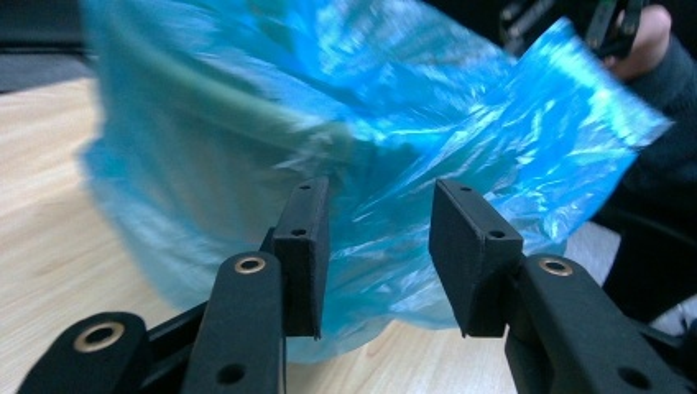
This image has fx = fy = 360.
The range from the camera to point (4, 135) is 13.6in.
From the camera, point (36, 51) is more distant than point (411, 335) by 23.0in.
From where the picture was taken, point (558, 289) is about 2.5in away.
The distance of point (590, 30) from point (74, 132) is about 18.5in.
